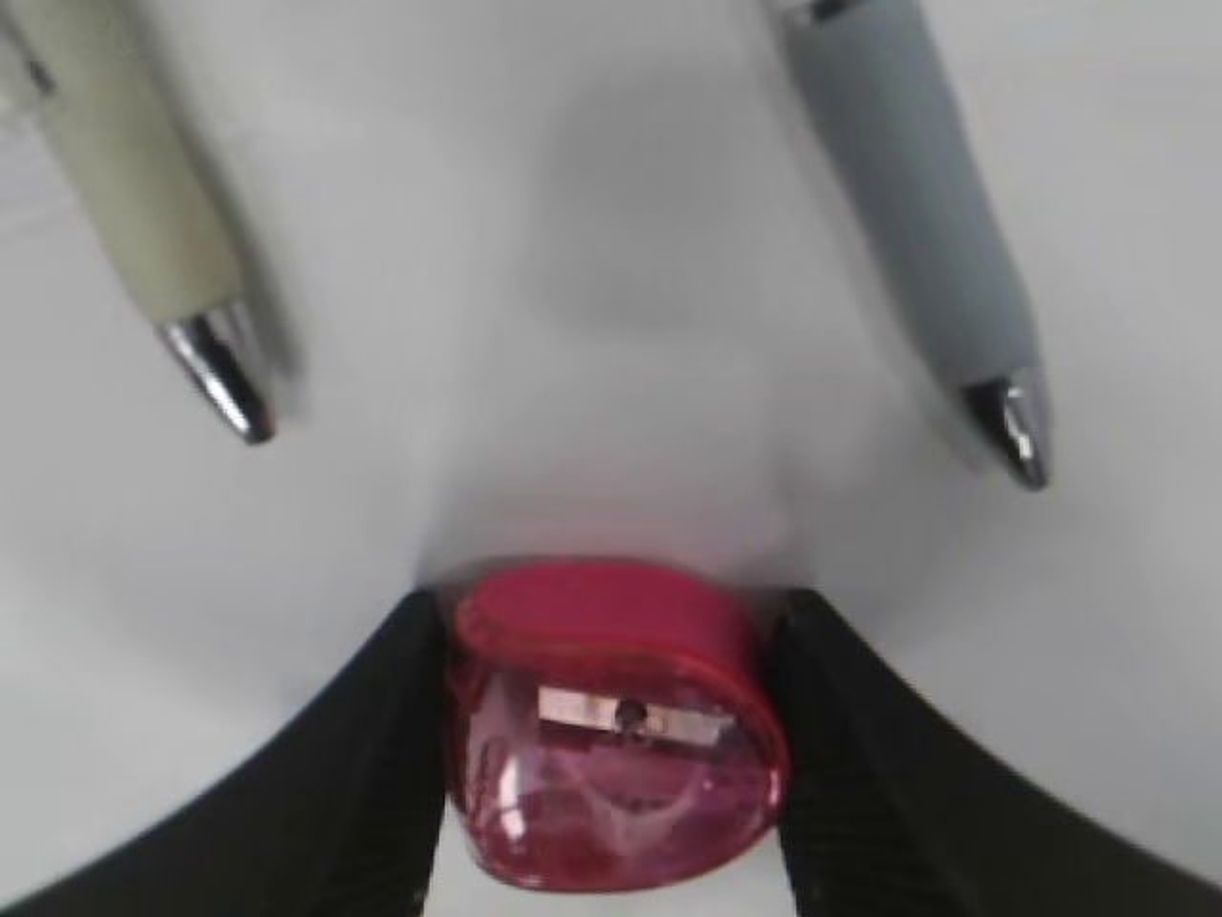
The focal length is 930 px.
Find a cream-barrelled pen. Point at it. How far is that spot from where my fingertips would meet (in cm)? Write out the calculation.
Where the fingertips would meet: pixel (605, 619), depth ≈ 12.1 cm
Cream-barrelled pen: pixel (107, 125), depth ≈ 8.9 cm
Forward = object depth − fingertip depth = 8.9 − 12.1 = -3.2 cm
Right of the fingertips ≈ -4.6 cm
Down from the fingertips ≈ -5.3 cm
Total distance = √(forward² + right² + down²) = √((-3.2)² + (-4.6)² + (-5.3)²) = 7.7 cm
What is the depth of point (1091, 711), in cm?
12.4
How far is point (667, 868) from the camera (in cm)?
10.4
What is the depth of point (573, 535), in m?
0.116
